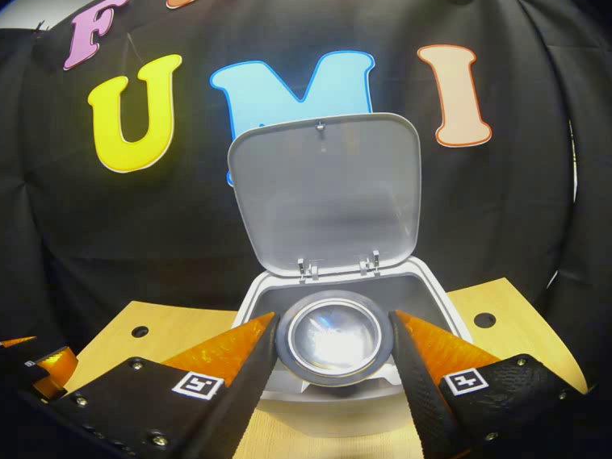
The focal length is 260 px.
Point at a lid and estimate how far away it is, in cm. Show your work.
Pixel: (324, 170)
Edges: (238, 205), (419, 184)
Apparent size = √((419 - 238)² + (205 - 184)²) = 182 px
Physical size ≈ 19.9 cm
Distance = focal length × physical size / apparent size = 260 × 19.9 / 182 = 28.4 cm
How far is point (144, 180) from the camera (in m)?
0.475
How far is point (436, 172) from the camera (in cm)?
54.4
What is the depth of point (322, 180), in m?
0.264
